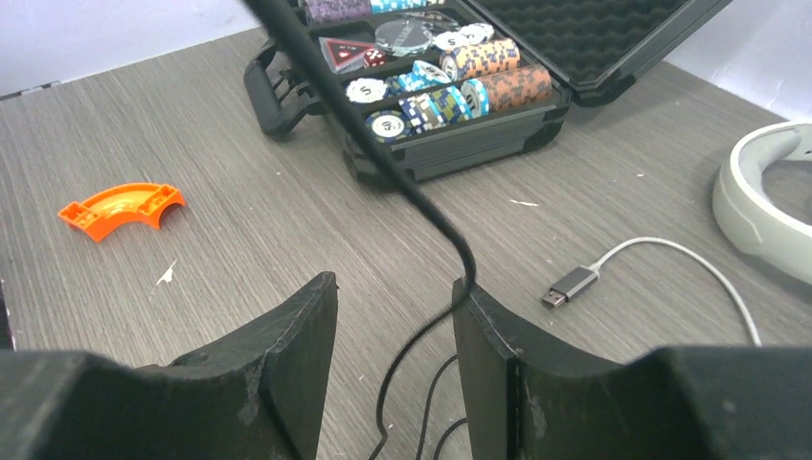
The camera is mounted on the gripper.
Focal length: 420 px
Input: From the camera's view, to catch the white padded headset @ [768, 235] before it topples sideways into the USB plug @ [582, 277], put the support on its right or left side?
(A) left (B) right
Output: A
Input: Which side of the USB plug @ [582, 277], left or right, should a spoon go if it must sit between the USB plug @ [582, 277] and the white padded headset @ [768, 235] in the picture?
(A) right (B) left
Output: A
